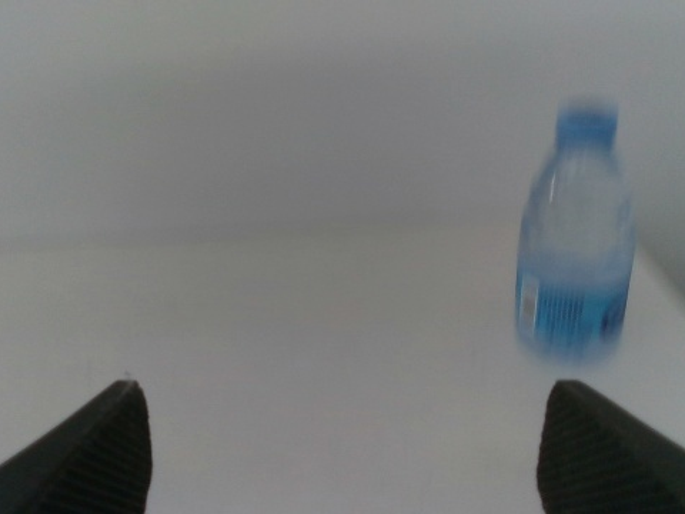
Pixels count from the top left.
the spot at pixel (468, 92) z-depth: 58.4 cm.
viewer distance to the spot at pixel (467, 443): 36.7 cm.
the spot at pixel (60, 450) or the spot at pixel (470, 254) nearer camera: The spot at pixel (60, 450).
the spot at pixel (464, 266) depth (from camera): 54.8 cm.
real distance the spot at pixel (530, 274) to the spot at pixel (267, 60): 31.2 cm.
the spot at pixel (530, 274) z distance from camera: 40.0 cm.
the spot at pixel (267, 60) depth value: 57.4 cm.
